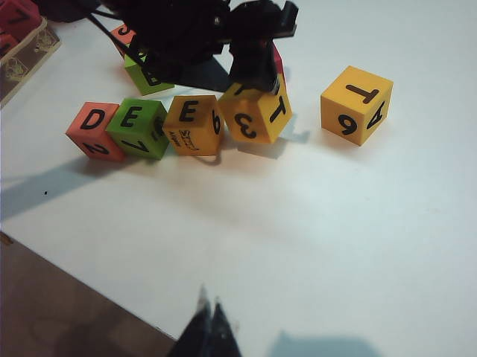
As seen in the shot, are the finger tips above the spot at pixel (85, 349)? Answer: yes
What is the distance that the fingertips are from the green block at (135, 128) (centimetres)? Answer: 31.3 centimetres
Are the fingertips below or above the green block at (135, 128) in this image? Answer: below
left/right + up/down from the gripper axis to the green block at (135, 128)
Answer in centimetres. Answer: left 11.6 centimetres, then down 6.8 centimetres
